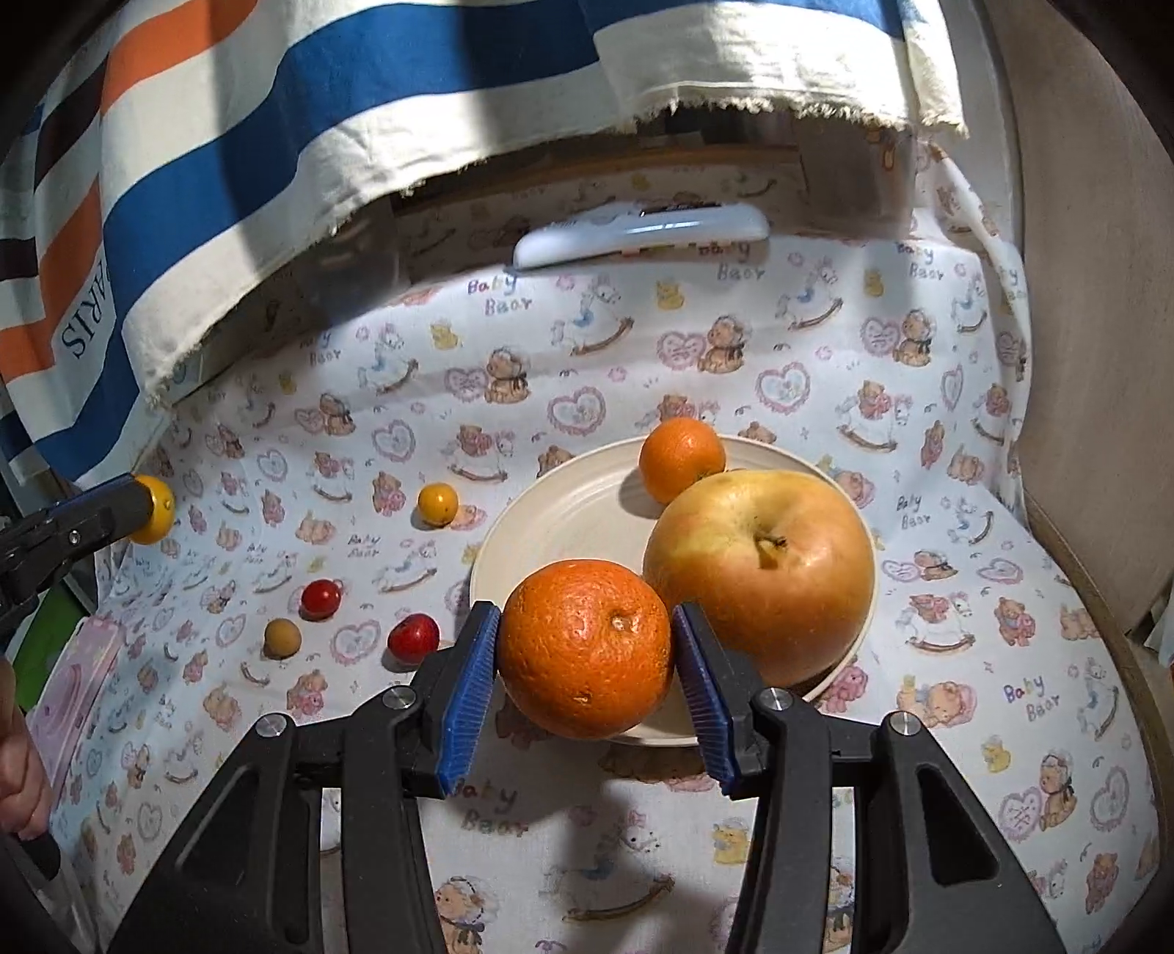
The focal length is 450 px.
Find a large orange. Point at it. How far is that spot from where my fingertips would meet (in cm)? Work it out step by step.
Where the fingertips would meet: at (590, 618), depth ≈ 12.9 cm
Large orange: at (585, 649), depth ≈ 10.0 cm
Forward = object depth - fingertip depth = 10.0 - 12.9 = -2.9 cm
Right of the fingertips ≈ -0.2 cm
Down from the fingertips ≈ -0.1 cm
Total distance = √(forward² + right² + down²) = √((-2.9)² + (-0.2)² + (-0.1)²) = 2.9 cm
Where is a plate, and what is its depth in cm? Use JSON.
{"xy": [557, 514], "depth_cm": 26.5}
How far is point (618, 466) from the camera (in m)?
0.285
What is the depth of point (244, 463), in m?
0.314
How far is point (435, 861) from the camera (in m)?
0.125
